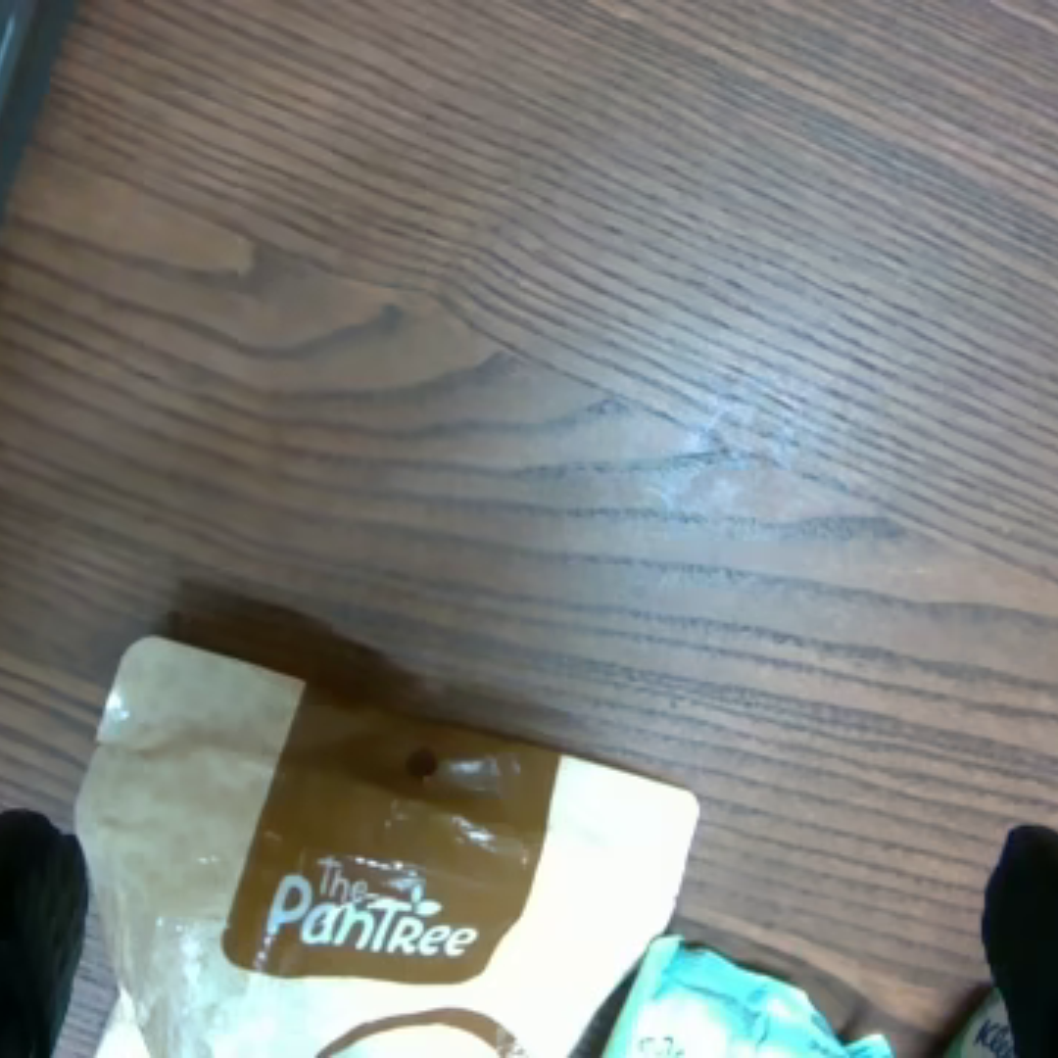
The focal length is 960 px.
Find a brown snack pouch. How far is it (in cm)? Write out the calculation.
Location: (386, 880)
Edge pixels: (77, 825), (617, 979)
Apparent size = sqrt((617 - 77)^2 + (979 - 825)^2) = 562 px
True size ≈ 14.2 cm
Depth = focal length * true size / apparent size = 960 * 14.2 / 562 = 24.3 cm
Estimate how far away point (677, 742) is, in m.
0.263
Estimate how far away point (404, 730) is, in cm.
24.2
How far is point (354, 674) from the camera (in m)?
0.255
